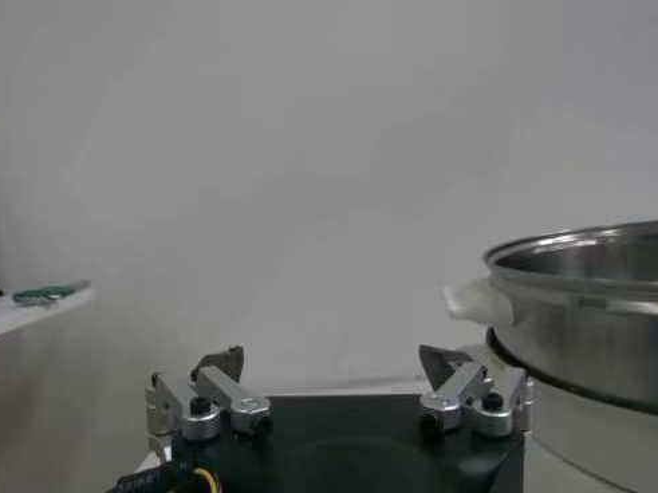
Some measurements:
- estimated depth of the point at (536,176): 24.7 in
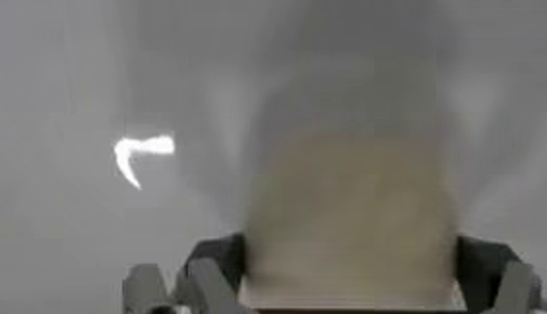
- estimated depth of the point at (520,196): 9.8 in
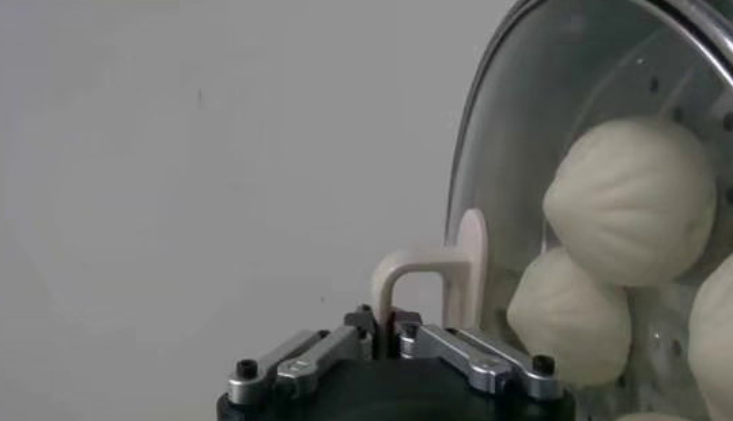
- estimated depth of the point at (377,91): 19.3 in
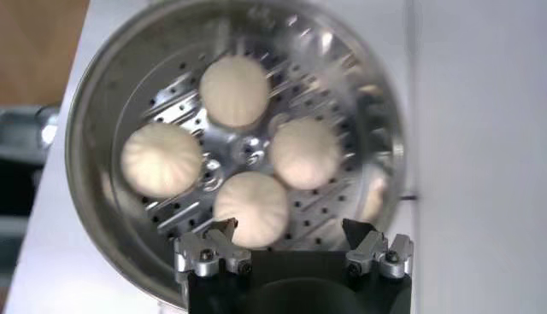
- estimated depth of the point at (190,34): 12.1 in
